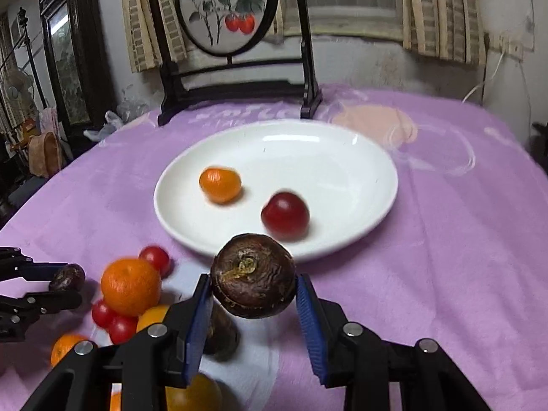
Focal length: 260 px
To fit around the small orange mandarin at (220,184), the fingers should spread 4.2cm.
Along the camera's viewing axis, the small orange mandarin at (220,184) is 24.9cm out.
